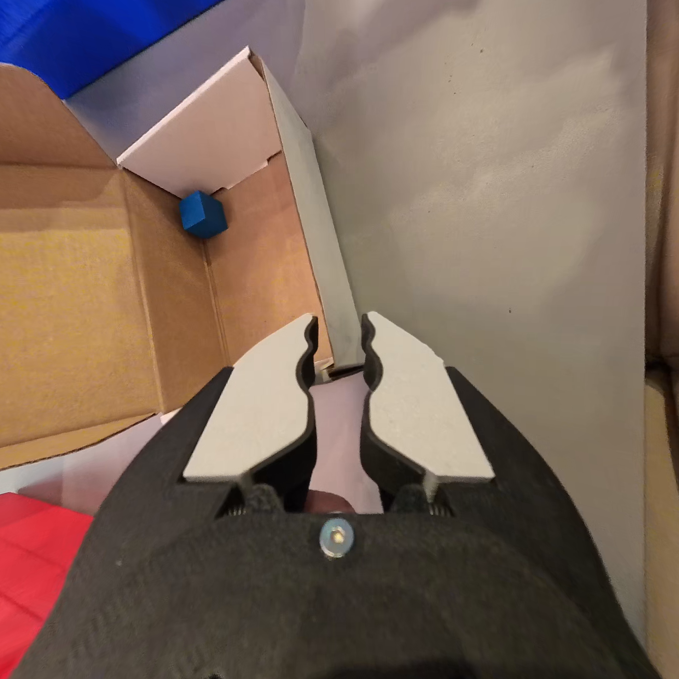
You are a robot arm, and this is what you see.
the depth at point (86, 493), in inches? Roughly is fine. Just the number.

10

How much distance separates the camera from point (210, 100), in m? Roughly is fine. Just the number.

0.14

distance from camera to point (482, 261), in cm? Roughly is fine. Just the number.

14

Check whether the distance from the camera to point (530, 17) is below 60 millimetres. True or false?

false

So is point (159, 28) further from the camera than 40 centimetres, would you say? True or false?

false

